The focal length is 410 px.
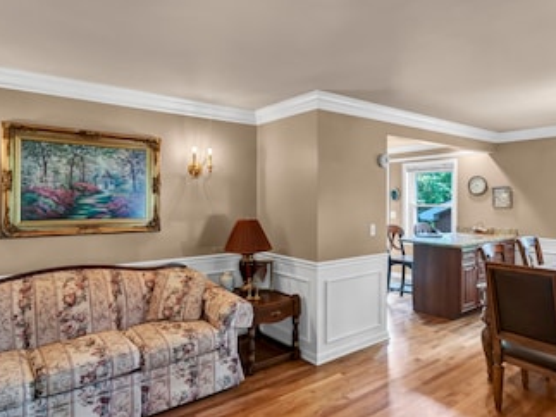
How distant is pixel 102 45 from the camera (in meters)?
2.67

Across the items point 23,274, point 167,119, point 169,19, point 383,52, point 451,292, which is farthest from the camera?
point 451,292

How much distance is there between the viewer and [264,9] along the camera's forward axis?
7.03 feet

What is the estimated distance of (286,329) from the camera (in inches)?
162

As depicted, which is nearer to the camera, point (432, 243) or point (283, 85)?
point (283, 85)

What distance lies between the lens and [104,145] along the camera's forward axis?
360 centimetres

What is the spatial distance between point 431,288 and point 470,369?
169cm

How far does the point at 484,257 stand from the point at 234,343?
6.80 feet

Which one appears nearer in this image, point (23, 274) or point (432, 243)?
point (23, 274)

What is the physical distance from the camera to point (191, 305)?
134 inches

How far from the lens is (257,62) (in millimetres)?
2942

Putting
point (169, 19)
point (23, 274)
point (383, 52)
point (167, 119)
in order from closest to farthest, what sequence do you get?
point (169, 19), point (383, 52), point (23, 274), point (167, 119)

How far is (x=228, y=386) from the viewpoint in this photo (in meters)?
3.22

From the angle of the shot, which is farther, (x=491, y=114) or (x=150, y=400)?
(x=491, y=114)

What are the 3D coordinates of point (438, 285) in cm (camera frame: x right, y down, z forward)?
(201, 95, 504)

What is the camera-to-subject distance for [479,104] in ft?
13.5

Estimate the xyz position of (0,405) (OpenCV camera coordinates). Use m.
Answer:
(-1.51, 1.08, 2.33)

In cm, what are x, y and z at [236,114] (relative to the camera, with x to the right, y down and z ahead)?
(-42, -99, 434)

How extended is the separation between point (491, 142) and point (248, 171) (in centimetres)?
367

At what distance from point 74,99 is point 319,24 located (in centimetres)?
225

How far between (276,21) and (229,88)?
137cm

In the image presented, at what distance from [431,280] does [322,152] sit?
97.6 inches

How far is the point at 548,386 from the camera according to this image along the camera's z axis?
3.17 metres
